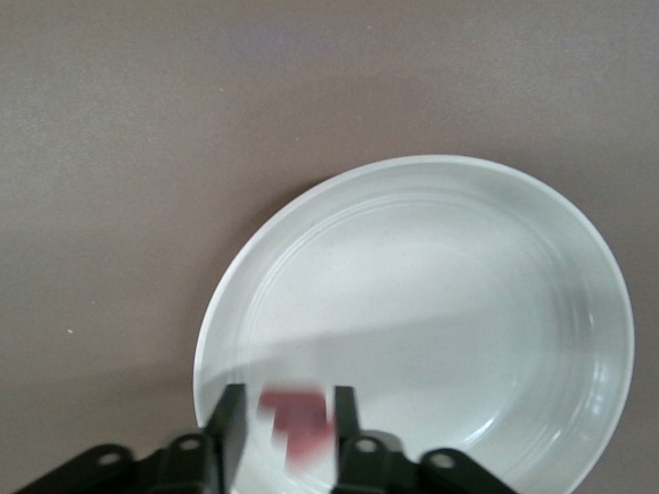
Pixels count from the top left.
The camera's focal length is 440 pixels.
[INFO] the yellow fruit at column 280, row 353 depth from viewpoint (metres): Not in this picture.
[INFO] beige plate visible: Yep.
